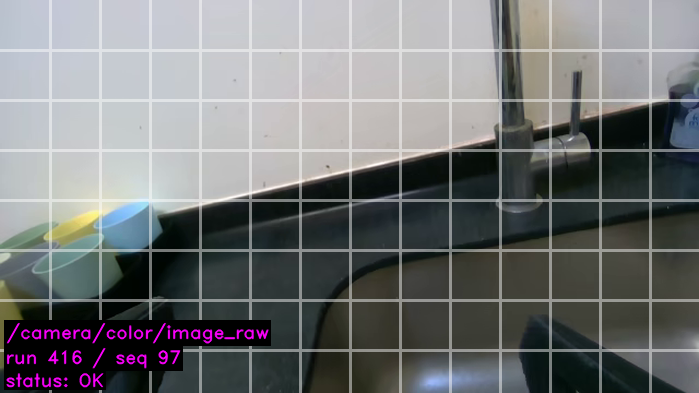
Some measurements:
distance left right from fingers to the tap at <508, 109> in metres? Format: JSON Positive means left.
{"left_m": -0.159}

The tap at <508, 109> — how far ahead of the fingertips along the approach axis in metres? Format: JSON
{"result_m": 0.301}

